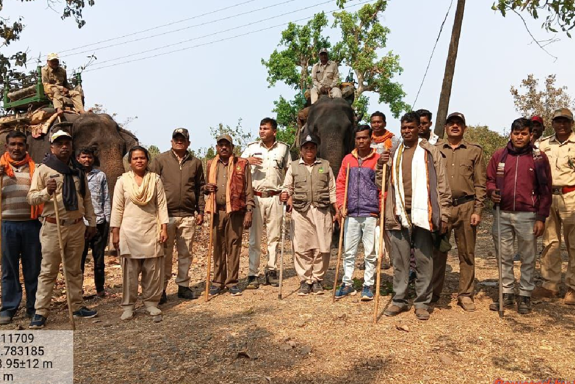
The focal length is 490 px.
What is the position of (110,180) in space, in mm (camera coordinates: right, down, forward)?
(-3518, -234, 9820)

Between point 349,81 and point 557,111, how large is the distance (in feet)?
24.5

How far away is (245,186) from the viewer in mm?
6875

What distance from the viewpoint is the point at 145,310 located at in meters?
6.18

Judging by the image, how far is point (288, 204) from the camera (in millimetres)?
6789

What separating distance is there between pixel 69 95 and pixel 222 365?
9819 millimetres

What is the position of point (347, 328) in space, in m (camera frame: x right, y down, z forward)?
(0.64, 1.44, 5.21)

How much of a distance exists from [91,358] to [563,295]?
18.6 feet

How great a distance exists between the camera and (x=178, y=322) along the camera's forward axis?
18.5 ft

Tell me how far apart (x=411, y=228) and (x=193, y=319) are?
2.72 metres

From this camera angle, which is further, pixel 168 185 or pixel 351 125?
pixel 351 125

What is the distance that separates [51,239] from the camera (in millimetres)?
5664

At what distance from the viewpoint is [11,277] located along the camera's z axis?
5.92m

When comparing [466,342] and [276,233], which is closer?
[466,342]

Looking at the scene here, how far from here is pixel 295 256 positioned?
6840mm

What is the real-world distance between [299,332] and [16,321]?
3.50 m

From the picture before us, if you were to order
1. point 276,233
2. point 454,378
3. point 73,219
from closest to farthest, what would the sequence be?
point 454,378 < point 73,219 < point 276,233

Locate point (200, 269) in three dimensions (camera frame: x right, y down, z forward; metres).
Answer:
(-1.60, 1.42, 9.06)

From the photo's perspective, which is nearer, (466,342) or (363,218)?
(466,342)

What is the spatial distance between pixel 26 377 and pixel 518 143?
18.5 feet

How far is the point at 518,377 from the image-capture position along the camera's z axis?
13.3 feet

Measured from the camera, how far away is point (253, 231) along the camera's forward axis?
709cm

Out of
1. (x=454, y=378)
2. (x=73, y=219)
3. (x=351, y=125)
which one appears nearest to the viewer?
(x=454, y=378)
